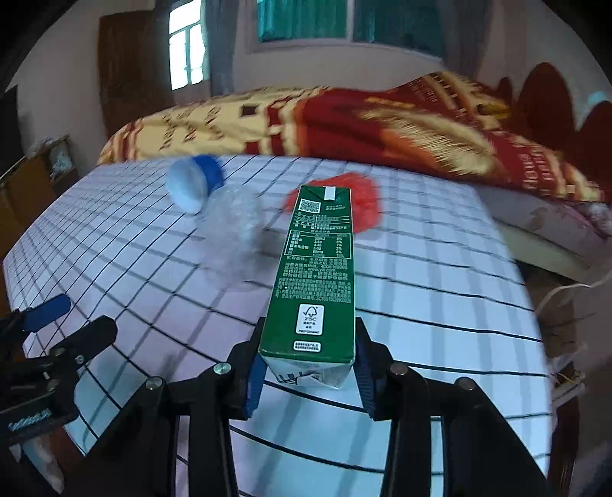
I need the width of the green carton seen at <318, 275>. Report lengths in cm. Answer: 3.6cm
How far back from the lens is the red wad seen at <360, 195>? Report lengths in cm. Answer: 22.4cm
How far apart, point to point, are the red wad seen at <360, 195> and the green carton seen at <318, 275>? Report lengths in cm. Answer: 14.6cm
